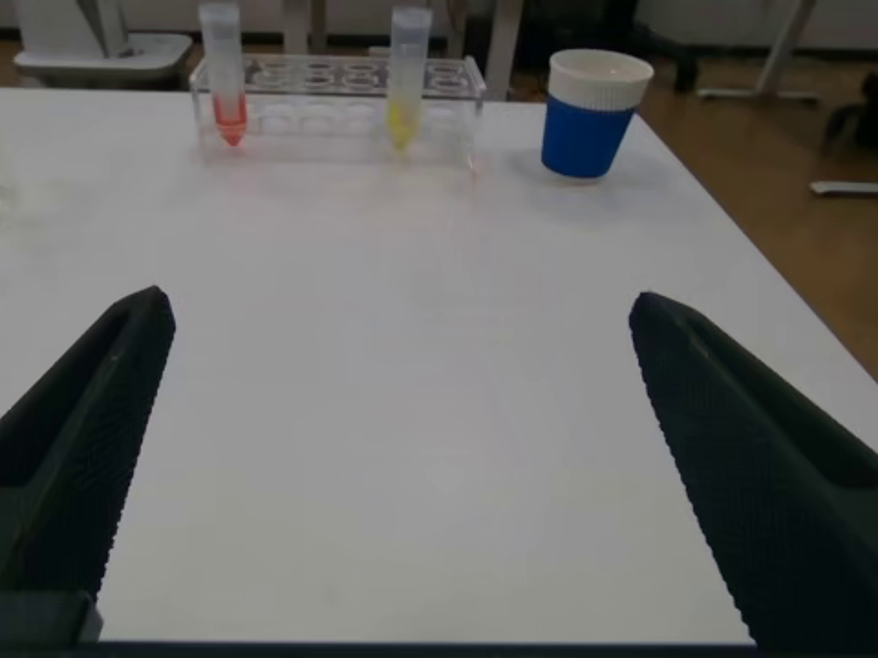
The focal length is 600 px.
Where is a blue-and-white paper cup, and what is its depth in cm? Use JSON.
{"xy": [600, 79], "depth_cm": 43.9}
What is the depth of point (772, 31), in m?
3.209
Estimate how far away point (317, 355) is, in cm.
34.6
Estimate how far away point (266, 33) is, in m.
3.301
